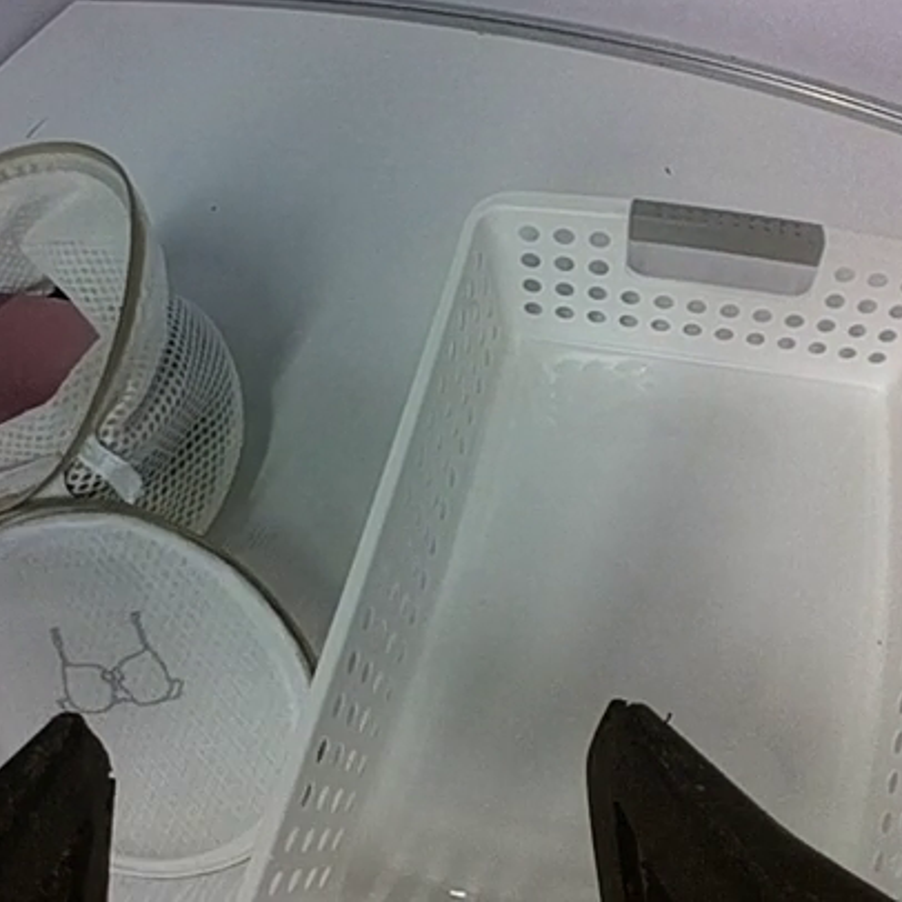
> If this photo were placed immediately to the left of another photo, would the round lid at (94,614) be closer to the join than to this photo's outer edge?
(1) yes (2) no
2
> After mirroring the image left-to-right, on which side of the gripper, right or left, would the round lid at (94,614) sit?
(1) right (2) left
1
